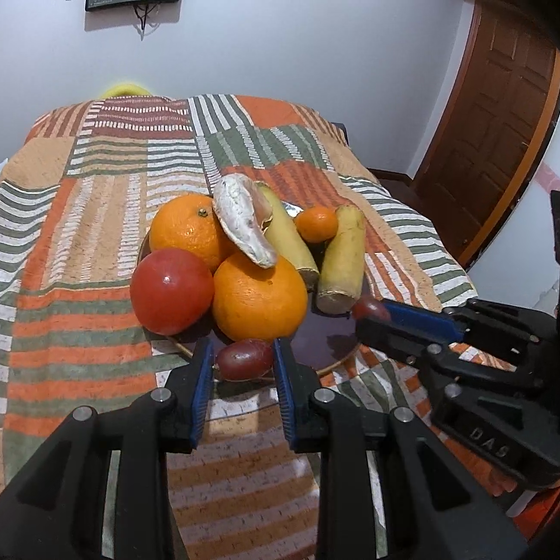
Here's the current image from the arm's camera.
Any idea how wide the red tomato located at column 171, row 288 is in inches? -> 1.9
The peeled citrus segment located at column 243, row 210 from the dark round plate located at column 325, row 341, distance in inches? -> 4.3
